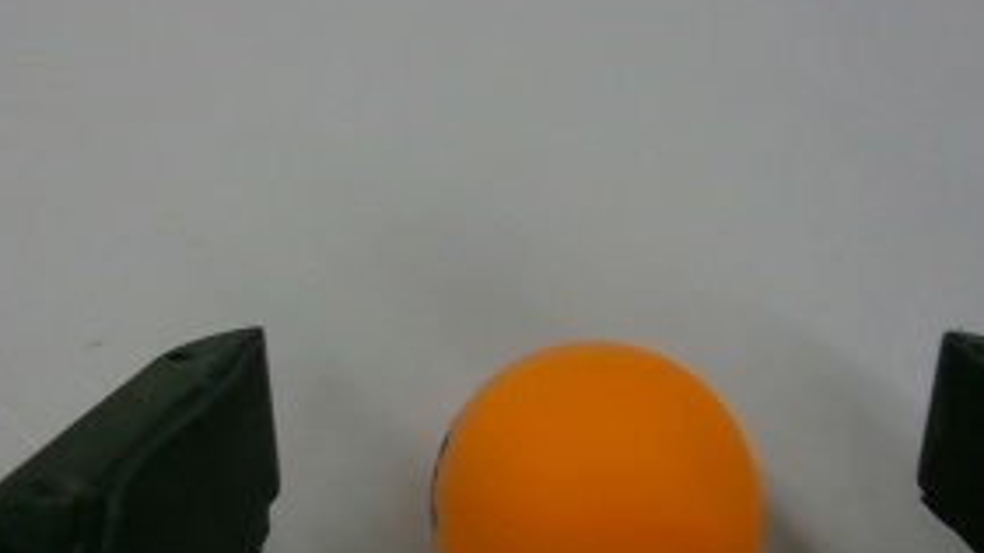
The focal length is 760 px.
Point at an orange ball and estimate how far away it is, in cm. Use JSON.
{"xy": [597, 509], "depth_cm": 8.0}
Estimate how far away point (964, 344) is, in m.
0.09
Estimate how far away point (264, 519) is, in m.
0.09
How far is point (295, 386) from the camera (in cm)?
12.2
